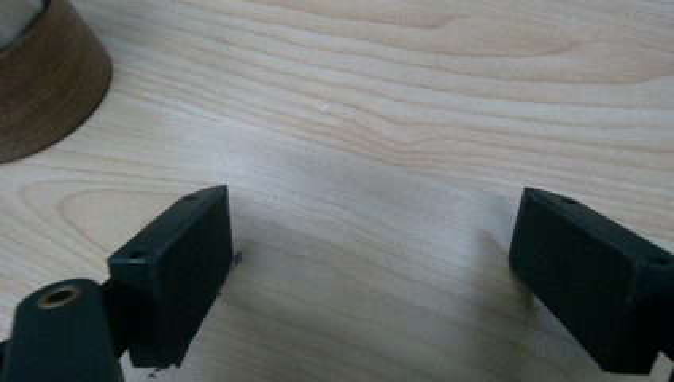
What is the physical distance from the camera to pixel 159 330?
0.06m

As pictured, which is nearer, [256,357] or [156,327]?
[156,327]

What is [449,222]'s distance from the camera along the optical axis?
0.353 feet

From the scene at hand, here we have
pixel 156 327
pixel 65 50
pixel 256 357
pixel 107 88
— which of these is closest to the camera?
pixel 156 327

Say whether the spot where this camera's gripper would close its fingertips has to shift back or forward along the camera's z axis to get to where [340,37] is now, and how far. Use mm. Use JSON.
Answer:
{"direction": "forward", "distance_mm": 33}

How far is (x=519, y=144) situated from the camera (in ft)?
0.40

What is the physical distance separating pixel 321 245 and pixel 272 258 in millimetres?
15

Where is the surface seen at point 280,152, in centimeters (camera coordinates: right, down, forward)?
(-1.9, -1.4, 11.9)

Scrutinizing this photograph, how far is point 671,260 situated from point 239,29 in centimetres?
15.6

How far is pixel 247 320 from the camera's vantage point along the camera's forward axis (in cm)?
9.4

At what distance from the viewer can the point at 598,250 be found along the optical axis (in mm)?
64

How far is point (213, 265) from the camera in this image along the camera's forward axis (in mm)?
79

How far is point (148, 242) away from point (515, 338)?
0.304 feet

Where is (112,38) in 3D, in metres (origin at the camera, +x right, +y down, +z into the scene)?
(-0.095, -0.065, 0.145)

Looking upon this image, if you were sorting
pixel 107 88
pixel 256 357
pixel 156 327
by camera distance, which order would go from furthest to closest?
pixel 107 88, pixel 256 357, pixel 156 327

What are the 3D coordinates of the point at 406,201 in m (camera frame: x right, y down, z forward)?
(0.023, 0.003, 0.111)

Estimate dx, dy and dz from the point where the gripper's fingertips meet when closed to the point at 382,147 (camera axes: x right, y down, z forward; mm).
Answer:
(7, -24, 8)

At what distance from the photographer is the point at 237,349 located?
3.58 inches

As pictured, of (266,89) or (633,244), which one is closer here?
(633,244)

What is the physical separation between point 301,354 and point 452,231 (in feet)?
0.18

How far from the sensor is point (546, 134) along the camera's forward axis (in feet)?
0.40

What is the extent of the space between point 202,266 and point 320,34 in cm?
11.2

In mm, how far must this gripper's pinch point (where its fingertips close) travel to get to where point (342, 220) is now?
8

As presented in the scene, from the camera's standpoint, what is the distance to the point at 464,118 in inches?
4.95

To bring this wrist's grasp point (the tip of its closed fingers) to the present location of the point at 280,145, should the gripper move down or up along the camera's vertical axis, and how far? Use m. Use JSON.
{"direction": "up", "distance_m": 0.024}

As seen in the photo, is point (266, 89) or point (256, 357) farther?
point (266, 89)

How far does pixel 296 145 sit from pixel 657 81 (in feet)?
0.47
